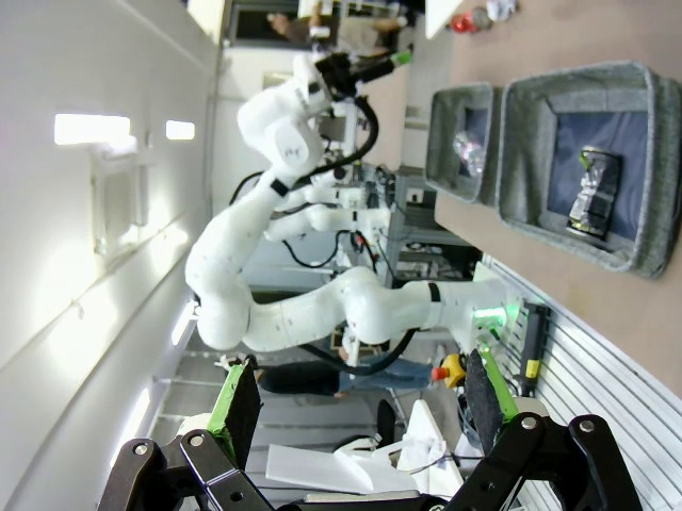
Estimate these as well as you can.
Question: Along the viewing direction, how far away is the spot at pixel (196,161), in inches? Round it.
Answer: Approximately 184 inches.

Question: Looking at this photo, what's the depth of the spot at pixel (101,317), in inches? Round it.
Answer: Approximately 94 inches.

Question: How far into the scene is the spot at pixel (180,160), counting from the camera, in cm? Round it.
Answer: Approximately 411 centimetres.

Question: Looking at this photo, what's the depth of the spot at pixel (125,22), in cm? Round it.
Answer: Approximately 229 centimetres.

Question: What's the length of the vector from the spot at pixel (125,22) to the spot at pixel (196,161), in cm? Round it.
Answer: Approximately 246 centimetres.

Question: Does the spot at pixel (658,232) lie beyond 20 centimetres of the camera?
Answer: Yes.

